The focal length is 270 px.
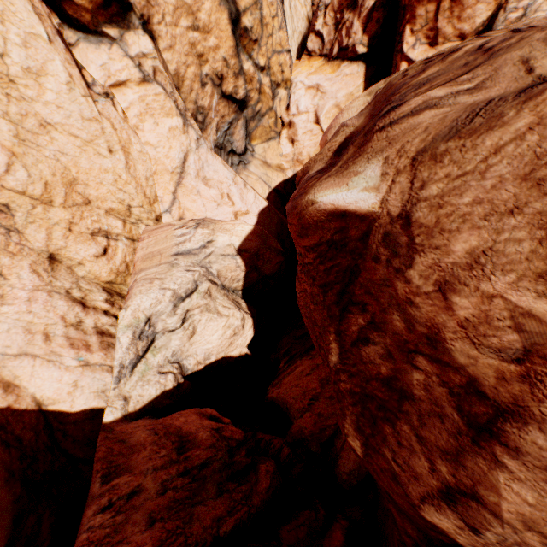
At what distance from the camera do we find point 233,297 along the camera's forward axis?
14633 mm

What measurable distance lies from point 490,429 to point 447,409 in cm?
57

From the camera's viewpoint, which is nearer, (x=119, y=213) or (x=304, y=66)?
(x=119, y=213)

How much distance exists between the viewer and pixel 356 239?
5215 mm

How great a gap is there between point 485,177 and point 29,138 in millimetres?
15264

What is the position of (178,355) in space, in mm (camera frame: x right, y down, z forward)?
(-4154, 3595, 11922)

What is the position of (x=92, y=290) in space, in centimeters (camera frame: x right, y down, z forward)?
(-802, 74, 1213)

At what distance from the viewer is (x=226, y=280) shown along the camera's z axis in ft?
45.9

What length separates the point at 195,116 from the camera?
65.2 ft

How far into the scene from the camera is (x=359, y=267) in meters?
5.19

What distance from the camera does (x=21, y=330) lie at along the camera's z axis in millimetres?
9523

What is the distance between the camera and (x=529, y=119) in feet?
11.7

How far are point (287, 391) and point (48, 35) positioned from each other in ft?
64.5

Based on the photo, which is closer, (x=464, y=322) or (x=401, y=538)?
(x=464, y=322)

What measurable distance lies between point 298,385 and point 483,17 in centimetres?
2368

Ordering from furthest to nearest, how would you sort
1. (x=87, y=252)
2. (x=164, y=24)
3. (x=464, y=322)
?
(x=164, y=24), (x=87, y=252), (x=464, y=322)

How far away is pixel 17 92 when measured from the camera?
1090 cm

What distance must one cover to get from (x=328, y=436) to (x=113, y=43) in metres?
22.3

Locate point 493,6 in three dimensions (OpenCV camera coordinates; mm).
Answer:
(12642, -15343, 15711)

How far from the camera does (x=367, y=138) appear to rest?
19.0 feet

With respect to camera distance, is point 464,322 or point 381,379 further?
point 381,379

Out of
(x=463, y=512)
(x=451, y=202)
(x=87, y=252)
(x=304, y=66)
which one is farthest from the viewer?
(x=304, y=66)

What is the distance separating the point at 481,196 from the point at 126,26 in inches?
769
